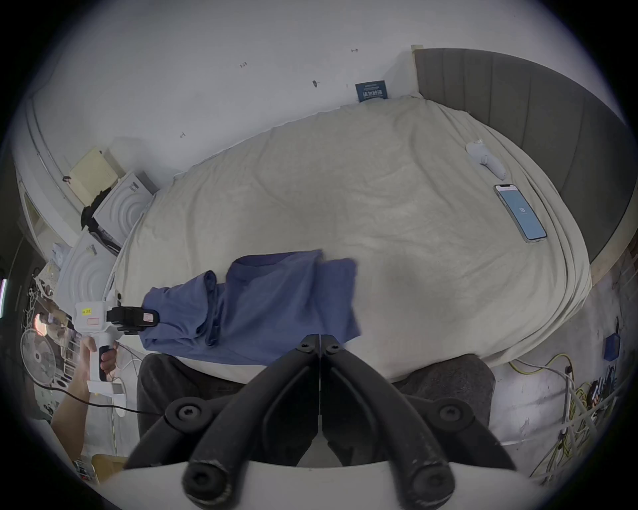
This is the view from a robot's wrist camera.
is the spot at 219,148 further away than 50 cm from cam Yes
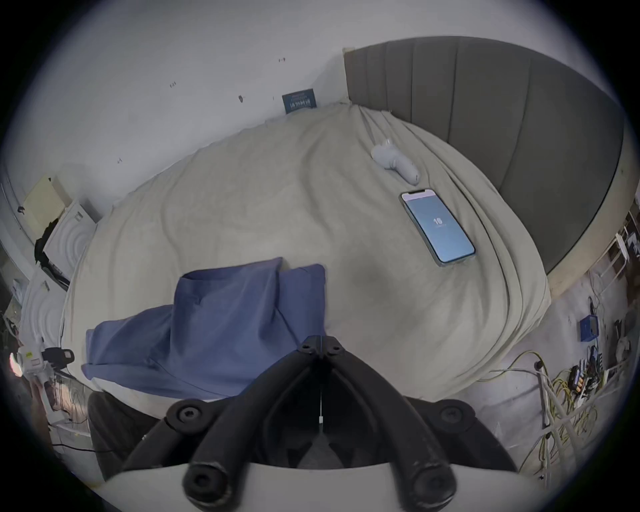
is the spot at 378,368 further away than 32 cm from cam No
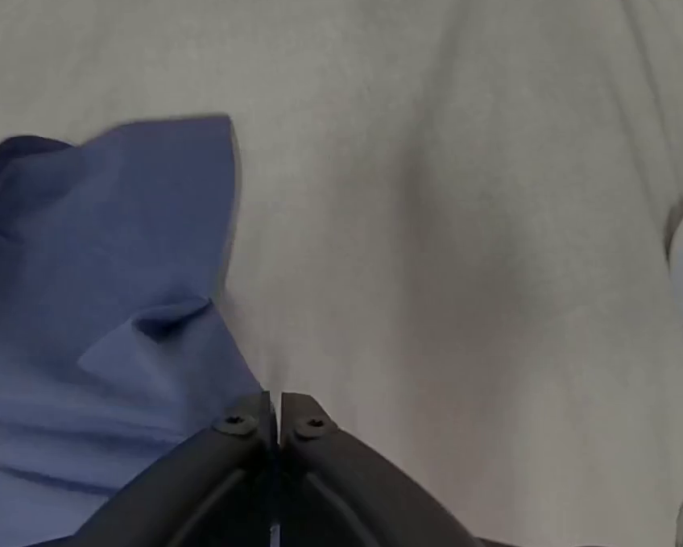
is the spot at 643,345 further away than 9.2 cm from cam Yes
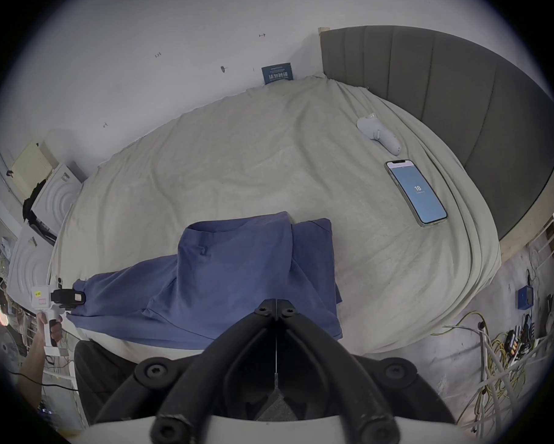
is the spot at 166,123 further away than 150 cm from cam No
